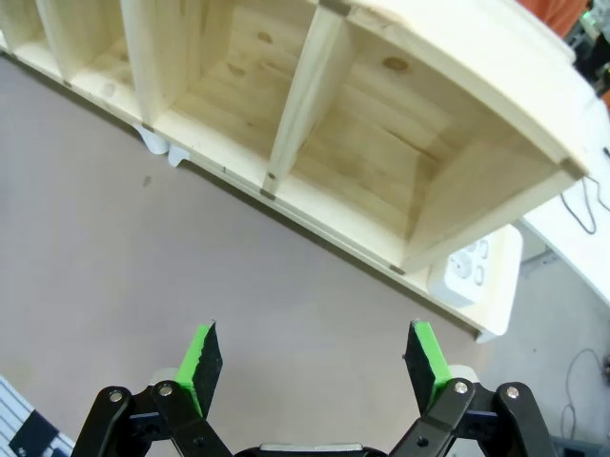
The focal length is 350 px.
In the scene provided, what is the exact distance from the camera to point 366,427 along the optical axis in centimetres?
40.8

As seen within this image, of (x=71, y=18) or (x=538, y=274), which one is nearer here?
(x=71, y=18)

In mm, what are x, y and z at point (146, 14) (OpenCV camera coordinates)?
(-154, -215, 260)

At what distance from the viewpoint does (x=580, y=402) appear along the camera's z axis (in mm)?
1540

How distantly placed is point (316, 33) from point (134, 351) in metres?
0.392

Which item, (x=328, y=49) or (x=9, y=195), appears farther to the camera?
(x=9, y=195)

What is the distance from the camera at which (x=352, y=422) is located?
407 millimetres

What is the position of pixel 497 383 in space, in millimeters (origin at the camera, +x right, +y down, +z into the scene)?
(963, 736, 1441)

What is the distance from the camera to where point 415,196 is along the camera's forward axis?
463 mm

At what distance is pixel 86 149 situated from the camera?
44.3 centimetres

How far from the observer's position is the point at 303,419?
1.296ft

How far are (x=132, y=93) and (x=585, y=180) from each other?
3.820 ft

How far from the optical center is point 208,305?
0.418m

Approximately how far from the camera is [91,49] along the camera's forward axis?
401mm

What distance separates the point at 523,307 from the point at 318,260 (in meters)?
1.711

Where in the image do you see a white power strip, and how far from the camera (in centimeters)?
(466, 274), 42.2 centimeters

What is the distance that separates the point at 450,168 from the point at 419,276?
15.0 cm

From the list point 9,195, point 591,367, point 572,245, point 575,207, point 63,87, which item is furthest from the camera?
point 591,367
